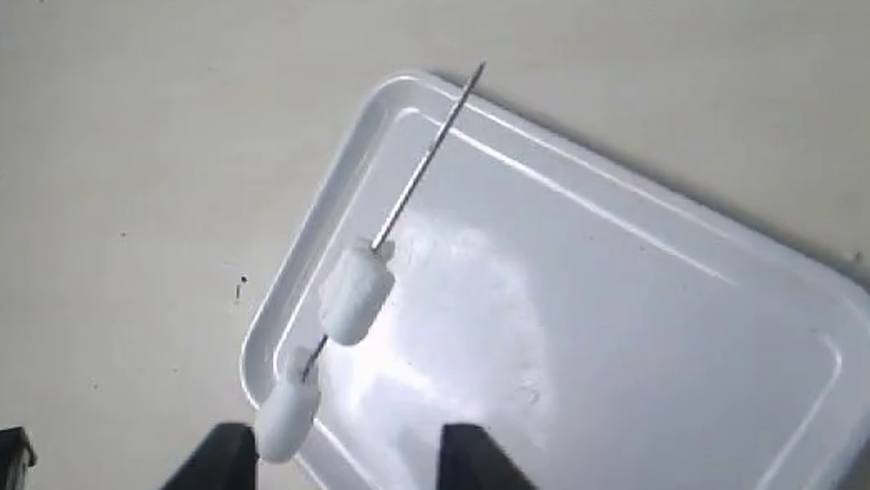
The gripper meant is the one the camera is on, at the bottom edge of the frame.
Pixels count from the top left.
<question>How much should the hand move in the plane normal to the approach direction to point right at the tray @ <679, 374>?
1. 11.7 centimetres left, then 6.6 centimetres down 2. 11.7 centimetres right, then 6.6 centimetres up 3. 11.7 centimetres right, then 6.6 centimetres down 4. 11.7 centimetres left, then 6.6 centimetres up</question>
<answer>3</answer>
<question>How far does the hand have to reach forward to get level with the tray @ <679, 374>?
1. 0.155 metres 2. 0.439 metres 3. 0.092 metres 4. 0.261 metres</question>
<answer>1</answer>
